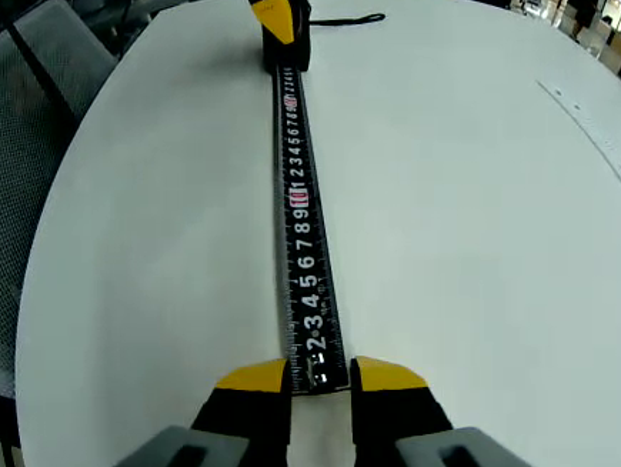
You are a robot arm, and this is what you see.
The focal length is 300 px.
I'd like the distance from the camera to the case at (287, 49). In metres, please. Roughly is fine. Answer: 0.24 metres, roughly.
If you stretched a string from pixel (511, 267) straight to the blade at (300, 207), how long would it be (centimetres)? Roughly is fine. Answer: It comes to 13 centimetres.
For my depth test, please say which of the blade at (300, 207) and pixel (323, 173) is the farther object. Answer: Pixel (323, 173), by depth.
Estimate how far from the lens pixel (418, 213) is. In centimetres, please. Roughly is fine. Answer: About 18 centimetres.
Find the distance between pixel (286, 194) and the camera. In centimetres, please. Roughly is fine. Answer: It's 17 centimetres away.
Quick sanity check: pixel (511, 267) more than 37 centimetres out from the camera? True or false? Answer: false
